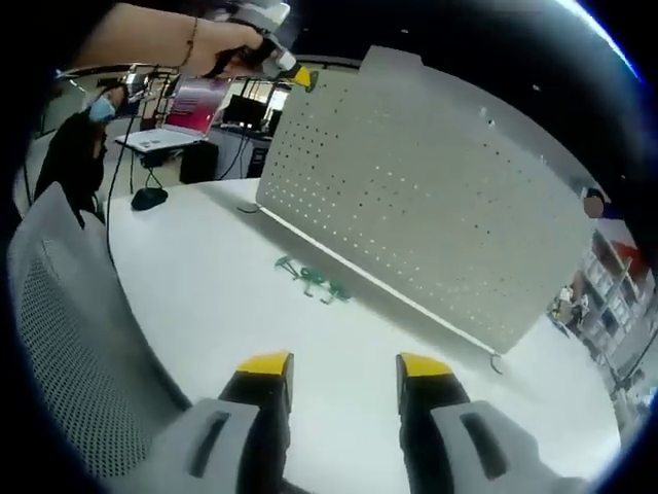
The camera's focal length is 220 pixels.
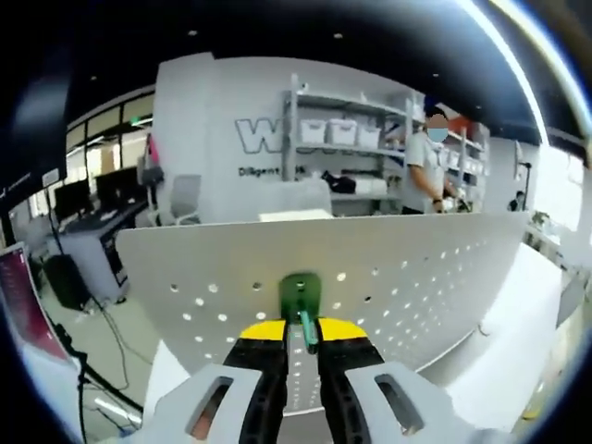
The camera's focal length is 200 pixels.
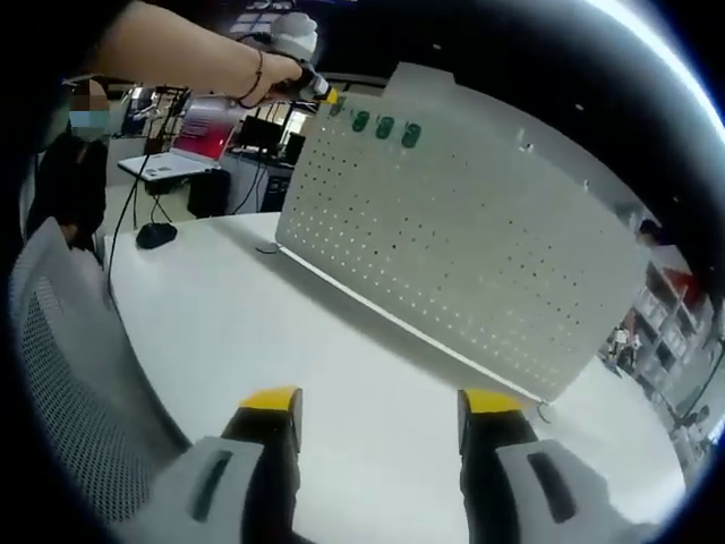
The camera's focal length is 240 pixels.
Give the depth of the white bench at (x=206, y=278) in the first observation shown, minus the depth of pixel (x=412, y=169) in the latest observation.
-92 mm
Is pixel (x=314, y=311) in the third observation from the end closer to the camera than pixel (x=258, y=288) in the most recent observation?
yes
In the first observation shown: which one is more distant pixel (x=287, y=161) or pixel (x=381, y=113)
pixel (x=287, y=161)
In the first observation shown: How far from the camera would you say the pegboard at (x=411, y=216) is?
372 mm
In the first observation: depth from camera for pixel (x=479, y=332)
369 mm
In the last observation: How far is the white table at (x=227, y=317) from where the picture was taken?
279 mm
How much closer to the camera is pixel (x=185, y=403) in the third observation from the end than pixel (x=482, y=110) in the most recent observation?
2010 mm
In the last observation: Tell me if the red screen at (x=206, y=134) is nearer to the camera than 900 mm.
yes
